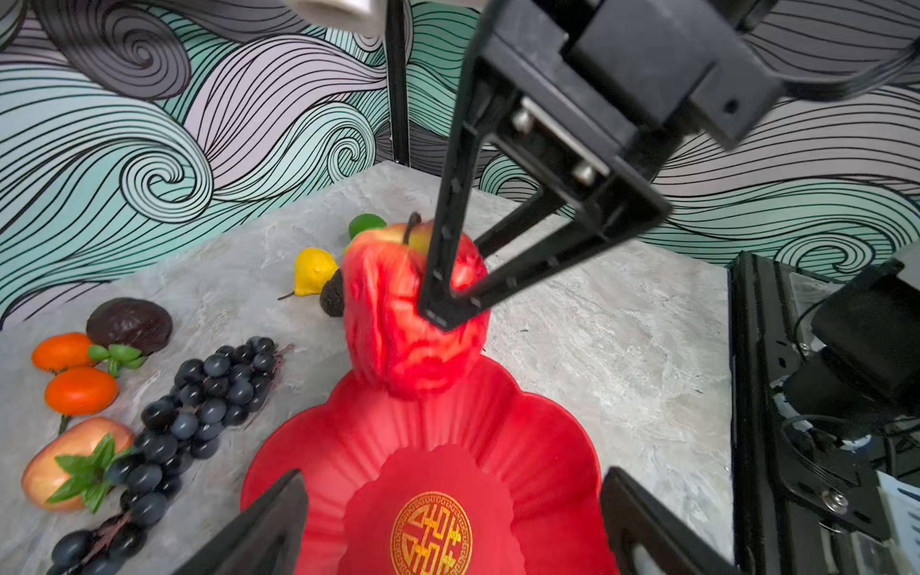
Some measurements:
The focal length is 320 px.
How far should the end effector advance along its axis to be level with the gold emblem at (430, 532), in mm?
Roughly 80mm ahead of the tips.
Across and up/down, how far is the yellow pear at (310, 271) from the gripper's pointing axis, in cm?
Move 17.0cm to the left and 6.5cm down.
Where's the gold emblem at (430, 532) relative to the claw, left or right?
Left, I think.
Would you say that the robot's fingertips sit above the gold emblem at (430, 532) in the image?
Yes.
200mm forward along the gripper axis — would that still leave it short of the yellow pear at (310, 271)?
Yes
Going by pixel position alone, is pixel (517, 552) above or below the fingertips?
In the photo, pixel (517, 552) is below the fingertips.
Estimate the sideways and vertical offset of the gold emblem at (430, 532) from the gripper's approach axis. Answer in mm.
Move 15mm to the left and 168mm down.
